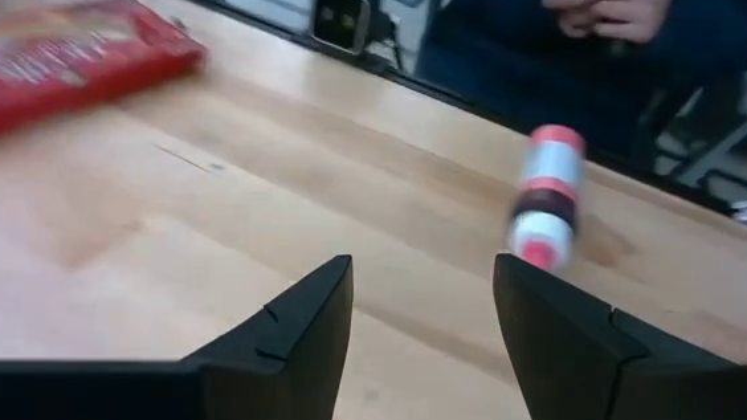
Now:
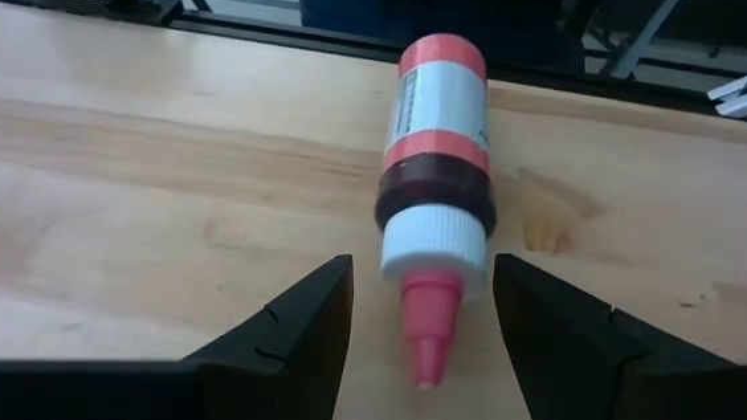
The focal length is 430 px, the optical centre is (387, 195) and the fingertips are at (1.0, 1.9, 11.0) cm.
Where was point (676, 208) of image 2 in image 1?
[684, 264]
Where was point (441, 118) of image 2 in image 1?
[558, 172]
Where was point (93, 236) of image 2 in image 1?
[357, 188]
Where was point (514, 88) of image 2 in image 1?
[599, 168]
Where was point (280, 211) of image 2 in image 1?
[452, 201]
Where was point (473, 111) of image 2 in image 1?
[574, 174]
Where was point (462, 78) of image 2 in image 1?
[571, 154]
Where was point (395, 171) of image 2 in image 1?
[527, 191]
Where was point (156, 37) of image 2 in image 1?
[376, 82]
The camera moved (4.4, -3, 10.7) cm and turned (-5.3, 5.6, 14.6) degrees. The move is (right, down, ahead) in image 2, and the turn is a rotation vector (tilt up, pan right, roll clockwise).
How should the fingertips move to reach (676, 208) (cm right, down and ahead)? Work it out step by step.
Same point in image 1: (684, 264)
Lens distortion: small
Without the rotation = (684, 264) rotated by (5.3, -5.6, -14.6) degrees = (628, 154)
Disparity in y = 154 - 208 = -54 px
Pixels from centre = 154 - 195 = -41 px
Depth = (focal length · move down - pixels from centre · move ahead) / disparity = (430 · (-3) - (-41) · 10.7) / (-54) = (-1290 - (-438.7)) / (-54) = -851.3 / (-54) = 15.8 cm
Right of the camera = (x - centre x) · depth / focal length = (676 - 387) · 15.8 / 430 = 10.6 cm
Down from the camera = (y - centre y) · depth / focal length = (208 - 195) · 15.8 / 430 = 0.5 cm
Offset = (right, down, depth) - fingertips = (10.6, 0.5, 15.8) - (1.0, 1.9, 11.0) = (9.6, -1.4, 4.8) cm
Between the fingers? no
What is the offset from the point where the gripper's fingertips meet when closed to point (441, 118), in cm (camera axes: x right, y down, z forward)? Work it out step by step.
Same point in image 1: (558, 172)
Lens distortion: small
Without the rotation = (558, 172) rotated by (5.3, -5.6, -14.6) degrees = (497, 97)
Disparity in x = 497 - 441 = 56 px
Pixels from centre = 497 - 387 = 110 px
Depth = (focal length · move right - pixels from centre · move ahead) / disparity = (430 · 4.4 - 110 · 10.7) / 56 = (1892 - 1177) / 56 = 715 / 56 = 12.8 cm
Right of the camera = (x - centre x) · depth / focal length = (441 - 387) · 12.8 / 430 = 1.6 cm
Down from the camera = (y - centre y) · depth / focal length = (118 - 195) · 12.8 / 430 = -2.3 cm
Offset = (right, down, depth) - fingertips = (1.6, -2.3, 12.8) - (1.0, 1.9, 11.0) = (0.6, -4.2, 1.8) cm
Between the fingers? no
